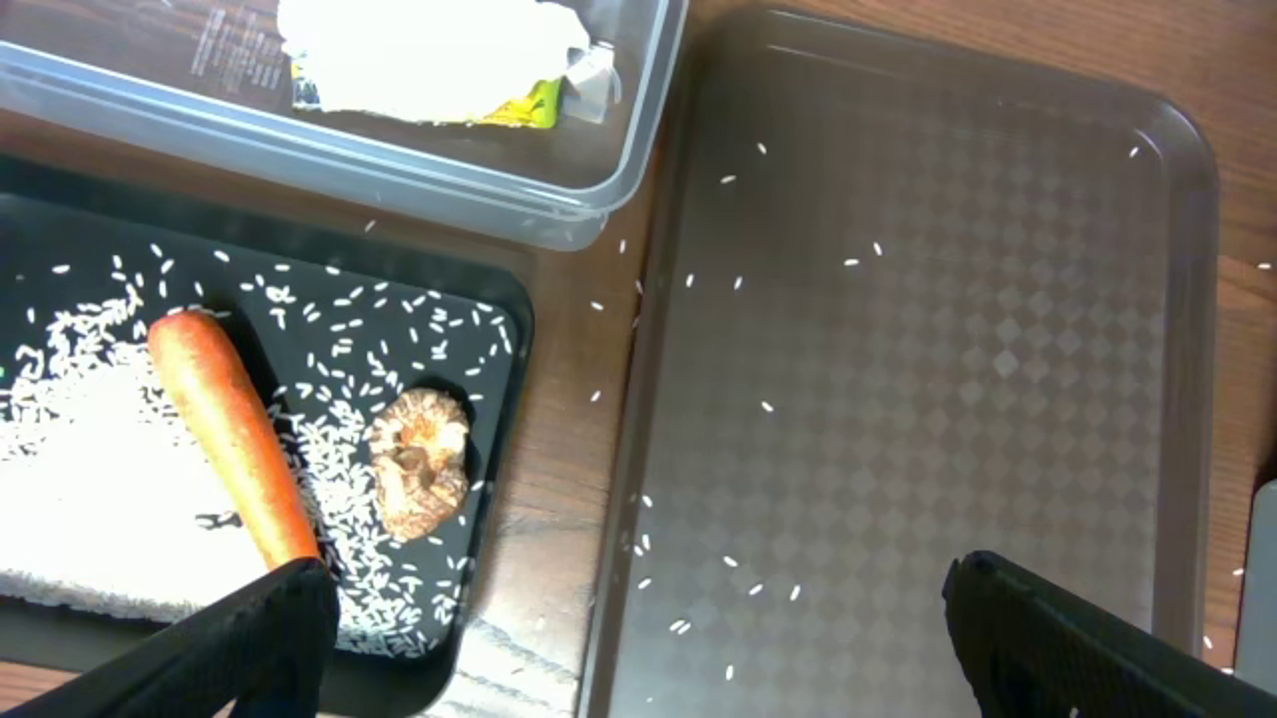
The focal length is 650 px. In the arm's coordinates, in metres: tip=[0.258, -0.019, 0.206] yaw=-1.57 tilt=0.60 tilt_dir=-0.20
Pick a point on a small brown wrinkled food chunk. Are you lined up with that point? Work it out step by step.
Small brown wrinkled food chunk: at (420, 427)
Going straight down, the gripper lands at: (579, 487)
Gap right in the image ≈ -0.070 m
Gap up in the image ≈ 0.026 m
Image right, in the arm's axes = (cos(yaw), sin(yaw)) = (cos(-1.57), sin(-1.57)) = (0.001, -1.000)
Image up, in the arm's axes = (-sin(yaw), cos(yaw)) = (1.000, 0.001)
Move = gap right × image right + gap up × image up = -0.070 × (0.001, -1.000) + 0.026 × (1.000, 0.001) = (0.026, 0.070) m
Target = tip + move = (0.258, -0.019) + (0.026, 0.070) = (0.284, 0.051) m
Length of the move = √(0.026² + 0.070²) = 0.075 m
Lined up (within 0.02 m)? 0.075 ≥ 0.02, so no
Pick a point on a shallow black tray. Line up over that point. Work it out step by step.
Shallow black tray: at (978, 367)
Going straight down, the gripper lands at: (579, 487)
Gap right in the image ≈ 0.203 m
Gap up in the image ≈ 0.060 m
Image right, in the arm's axes = (cos(yaw), sin(yaw)) = (cos(-1.57), sin(-1.57)) = (0.001, -1.000)
Image up, in the arm's axes = (-sin(yaw), cos(yaw)) = (1.000, 0.001)
Move = gap right × image right + gap up × image up = 0.203 × (0.001, -1.000) + 0.060 × (1.000, 0.001) = (0.060, -0.203) m
Target = tip + move = (0.258, -0.019) + (0.060, -0.203) = (0.318, -0.222) m
Length of the move = √(0.060² + (-0.203)²) = 0.212 m
Lined up to begin with (within 0.02 m)? 0.212 ≥ 0.02, so no
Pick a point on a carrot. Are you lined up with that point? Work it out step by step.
Carrot: at (206, 381)
Going straight down, the gripper lands at: (579, 487)
Gap right in the image ≈ -0.155 m
Gap up in the image ≈ 0.044 m
Image right, in the arm's axes = (cos(yaw), sin(yaw)) = (cos(-1.57), sin(-1.57)) = (0.001, -1.000)
Image up, in the arm's axes = (-sin(yaw), cos(yaw)) = (1.000, 0.001)
Move = gap right × image right + gap up × image up = -0.155 × (0.001, -1.000) + 0.044 × (1.000, 0.001) = (0.044, 0.155) m
Target = tip + move = (0.258, -0.019) + (0.044, 0.155) = (0.302, 0.136) m
Length of the move = √(0.044² + 0.155²) = 0.161 m
Lined up (within 0.02 m)? 0.161 ≥ 0.02, so no
